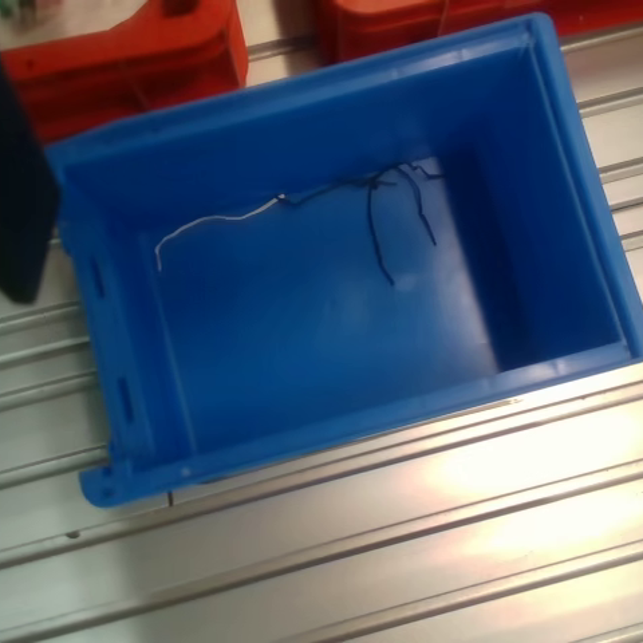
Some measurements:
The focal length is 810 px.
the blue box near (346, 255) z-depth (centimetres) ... 44.9
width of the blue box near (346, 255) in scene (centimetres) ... 14.9
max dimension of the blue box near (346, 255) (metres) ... 0.234
